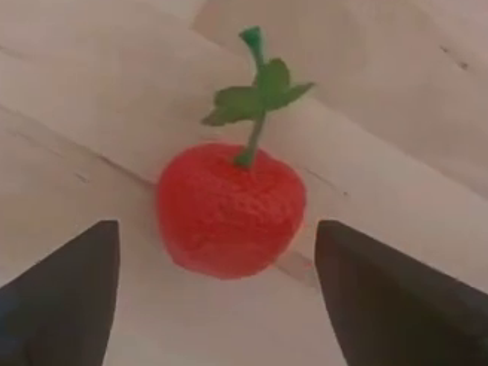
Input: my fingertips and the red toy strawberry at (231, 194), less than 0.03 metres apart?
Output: Yes
